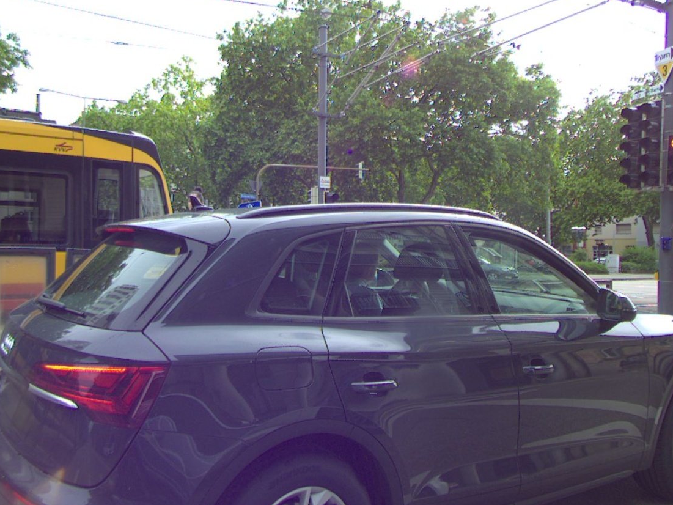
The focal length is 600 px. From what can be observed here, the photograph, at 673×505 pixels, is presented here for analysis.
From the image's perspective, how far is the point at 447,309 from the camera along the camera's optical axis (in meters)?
2.89

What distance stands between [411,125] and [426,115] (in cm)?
177

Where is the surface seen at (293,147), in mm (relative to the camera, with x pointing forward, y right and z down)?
(41321, -3039, -6977)

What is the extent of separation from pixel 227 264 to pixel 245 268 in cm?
7

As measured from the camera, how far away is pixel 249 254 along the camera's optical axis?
2238 millimetres

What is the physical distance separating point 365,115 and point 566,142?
5147 cm

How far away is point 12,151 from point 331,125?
29191mm

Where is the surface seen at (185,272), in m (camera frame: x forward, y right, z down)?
(2.13, -0.55, 0.07)

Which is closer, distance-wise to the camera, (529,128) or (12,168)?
(12,168)

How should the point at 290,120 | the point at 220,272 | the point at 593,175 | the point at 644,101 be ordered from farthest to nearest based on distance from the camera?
the point at 593,175 > the point at 290,120 > the point at 644,101 > the point at 220,272

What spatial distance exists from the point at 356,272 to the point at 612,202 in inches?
3231

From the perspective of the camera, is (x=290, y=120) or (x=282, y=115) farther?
(x=282, y=115)

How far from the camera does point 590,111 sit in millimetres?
77884

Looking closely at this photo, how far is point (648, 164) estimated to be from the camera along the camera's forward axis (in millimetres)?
10382

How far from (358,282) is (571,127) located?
8525 cm

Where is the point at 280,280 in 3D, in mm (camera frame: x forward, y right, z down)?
(2569, -241, 114)

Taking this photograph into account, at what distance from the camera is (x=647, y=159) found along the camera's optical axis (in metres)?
10.3

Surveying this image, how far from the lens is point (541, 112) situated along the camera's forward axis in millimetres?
45462

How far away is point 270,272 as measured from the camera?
2.35 meters

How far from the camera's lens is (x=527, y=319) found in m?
3.13

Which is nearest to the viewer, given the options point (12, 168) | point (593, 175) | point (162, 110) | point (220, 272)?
point (220, 272)

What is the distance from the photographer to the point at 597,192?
3109 inches

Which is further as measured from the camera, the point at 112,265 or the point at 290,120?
the point at 290,120
